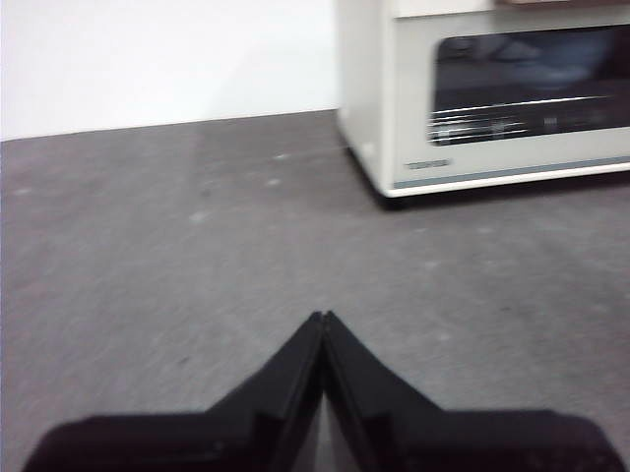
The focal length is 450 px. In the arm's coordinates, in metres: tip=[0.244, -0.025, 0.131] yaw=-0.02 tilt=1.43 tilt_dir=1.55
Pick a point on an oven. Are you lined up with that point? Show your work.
Oven: pixel (492, 99)
Spot straight below the gripper: below the picture
Error right in the picture: about 0.141 m
Error up in the picture: about 0.288 m
Picture right, in the arm's axes = (cos(yaw), sin(yaw)) = (cos(-0.02), sin(-0.02)) = (1.000, -0.020)
Picture up, in the arm's axes = (-sin(yaw), cos(yaw)) = (0.020, 1.000)
Move = error right * picture right + error up * picture up = 0.141 * (1.000, -0.020) + 0.288 * (0.020, 1.000) = (0.147, 0.285) m
Target = tip + move = (0.244, -0.025) + (0.147, 0.285) = (0.391, 0.260) m
Distance to move = sqrt(0.147^2 + 0.285^2) = 0.321 m
Lined up (within 0.02 m)? 0.321 >= 0.02, so no
